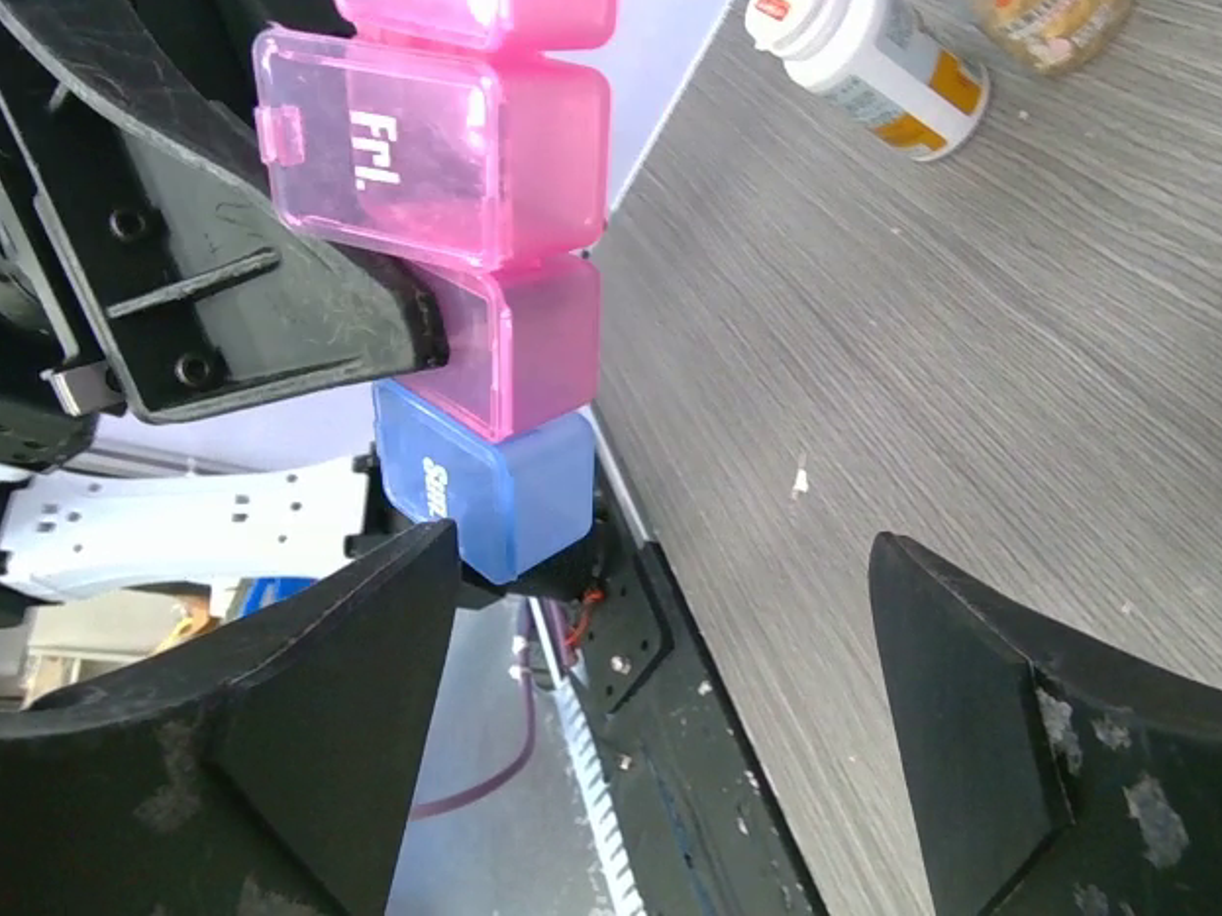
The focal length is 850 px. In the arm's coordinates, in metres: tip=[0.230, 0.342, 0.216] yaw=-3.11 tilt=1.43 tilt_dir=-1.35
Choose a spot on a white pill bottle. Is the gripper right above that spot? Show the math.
White pill bottle: pixel (834, 22)
Where the gripper would land: (1174, 680)
Offset right in the image ≈ -0.024 m
Offset up in the image ≈ 0.242 m
Image right, in the arm's axes = (cos(yaw), sin(yaw)) = (cos(-3.11), sin(-3.11)) = (-1.000, -0.032)
Image up, in the arm's axes = (-sin(yaw), cos(yaw)) = (0.032, -1.000)
Move = offset right × image right + offset up × image up = -0.024 × (-1.000, -0.032) + 0.242 × (0.032, -1.000) = (0.032, -0.241) m
Target = tip + move = (0.230, 0.342) + (0.032, -0.241) = (0.262, 0.101) m
Length of the move = √(0.032² + (-0.241)²) = 0.243 m
Lined up (within 0.02 m)? 0.243 ≥ 0.02, so no
